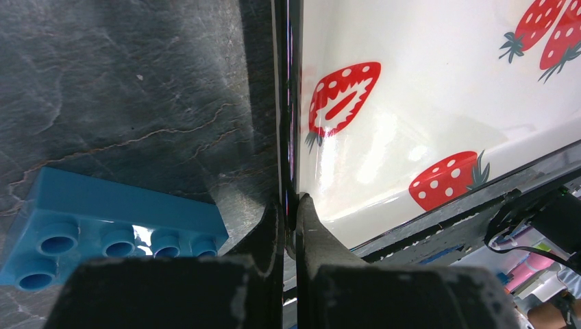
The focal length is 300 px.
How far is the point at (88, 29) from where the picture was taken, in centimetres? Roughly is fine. 7 cm
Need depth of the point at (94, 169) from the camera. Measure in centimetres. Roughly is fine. 10 cm
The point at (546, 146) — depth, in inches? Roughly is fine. 11 in
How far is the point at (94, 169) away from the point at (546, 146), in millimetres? 350 mm
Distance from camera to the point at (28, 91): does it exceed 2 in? yes
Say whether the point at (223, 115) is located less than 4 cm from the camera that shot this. no
